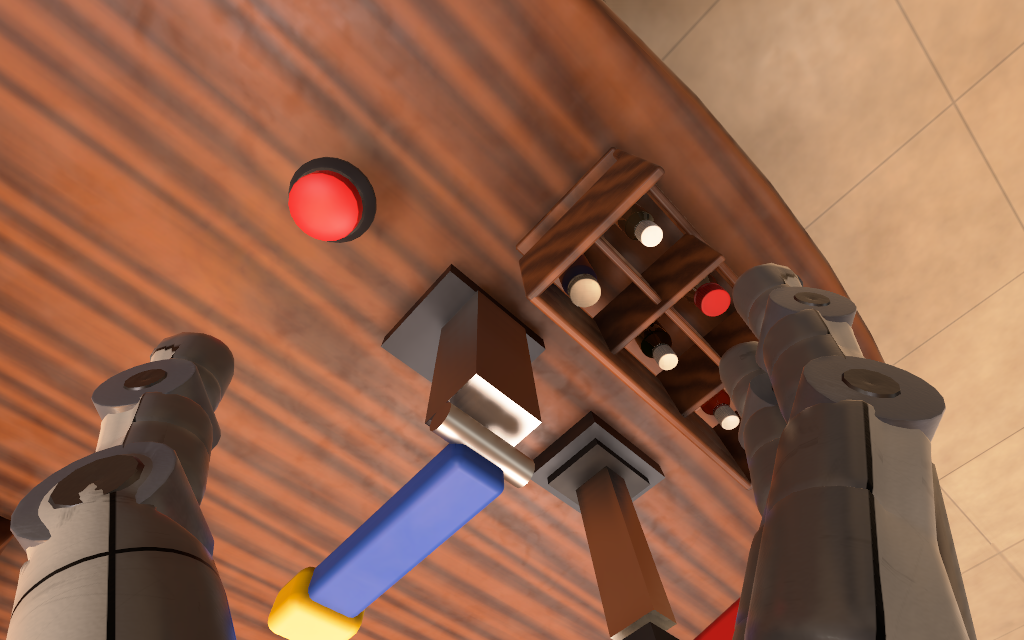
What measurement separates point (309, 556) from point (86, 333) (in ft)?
1.25

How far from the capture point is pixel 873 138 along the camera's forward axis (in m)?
1.23

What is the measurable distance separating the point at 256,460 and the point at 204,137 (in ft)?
1.19

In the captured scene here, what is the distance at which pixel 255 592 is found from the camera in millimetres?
666

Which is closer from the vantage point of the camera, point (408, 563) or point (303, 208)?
point (408, 563)

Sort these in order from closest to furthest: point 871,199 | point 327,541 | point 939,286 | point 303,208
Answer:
1. point 303,208
2. point 327,541
3. point 871,199
4. point 939,286

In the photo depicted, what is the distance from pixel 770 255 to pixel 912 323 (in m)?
1.39

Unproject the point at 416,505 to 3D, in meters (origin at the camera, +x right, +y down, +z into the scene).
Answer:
(-0.062, 0.119, 0.305)

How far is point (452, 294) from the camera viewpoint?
1.522ft

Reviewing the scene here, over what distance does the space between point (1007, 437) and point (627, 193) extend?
2.25 m

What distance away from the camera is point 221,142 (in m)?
0.41

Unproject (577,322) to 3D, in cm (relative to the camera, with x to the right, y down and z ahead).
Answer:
(5.4, 0.2, 38.7)

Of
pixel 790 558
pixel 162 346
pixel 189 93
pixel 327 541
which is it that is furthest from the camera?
pixel 327 541

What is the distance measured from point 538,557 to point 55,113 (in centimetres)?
71.3

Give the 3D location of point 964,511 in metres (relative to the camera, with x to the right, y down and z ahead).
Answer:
(1.785, 0.755, 1.865)

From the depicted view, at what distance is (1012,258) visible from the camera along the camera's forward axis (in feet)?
4.58

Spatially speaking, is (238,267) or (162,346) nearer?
(162,346)

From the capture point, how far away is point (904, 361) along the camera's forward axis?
60.47 inches

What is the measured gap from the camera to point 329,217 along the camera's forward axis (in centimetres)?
35.7

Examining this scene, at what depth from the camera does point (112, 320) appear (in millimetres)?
479

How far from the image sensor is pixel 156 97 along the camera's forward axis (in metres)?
0.40

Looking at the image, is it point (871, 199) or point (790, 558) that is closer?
point (790, 558)

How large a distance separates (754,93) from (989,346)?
1.20m
